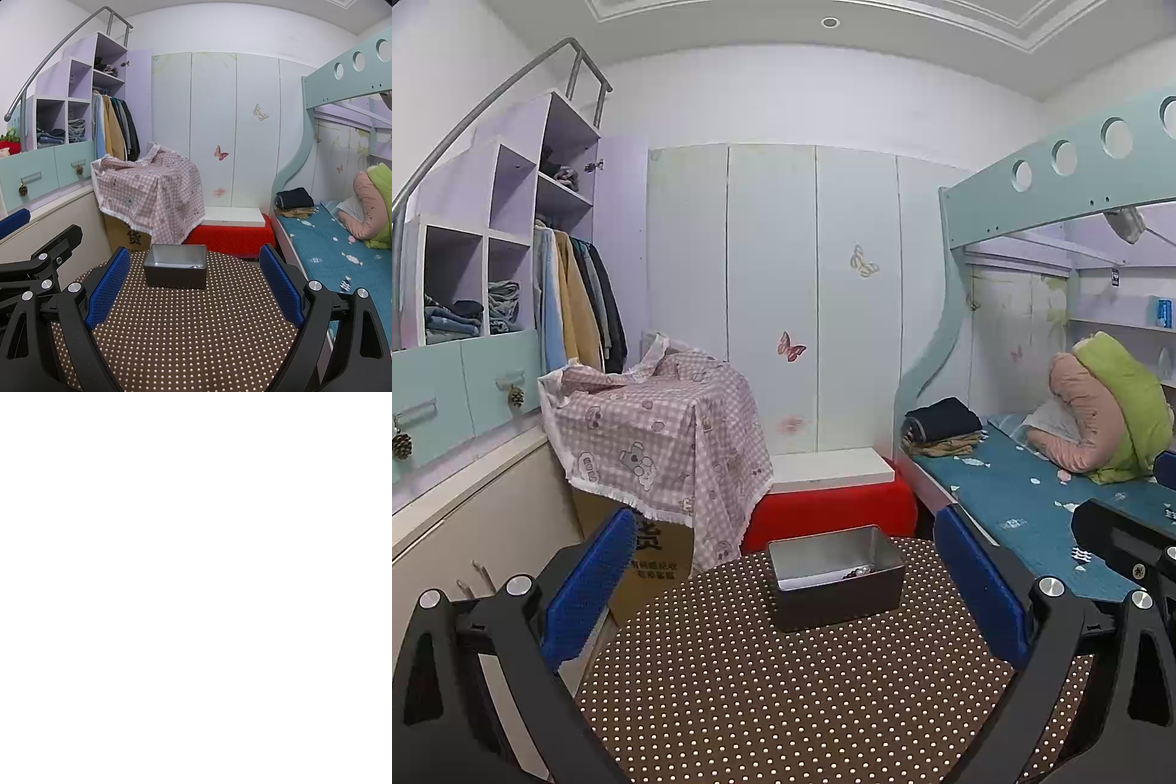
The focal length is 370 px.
Prompt: Of the spot at (701, 286) and the dotted table at pixel (787, 694), which one is farther from the camera?
Response: The spot at (701, 286).

Prompt: Of the spot at (859, 172) and the spot at (815, 642), which one is farther from the camera?
Response: The spot at (859, 172).

Prompt: Of the spot at (981, 254) and the spot at (954, 481), which one is farther from the camera?
Response: The spot at (981, 254).

Prompt: is the spot at (627, 165) closer than 1.9 feet to the camera
Response: No.

Prompt: What's the range from the camera to the spot at (659, 295)? A rough figure will do.
Response: Around 5 feet.

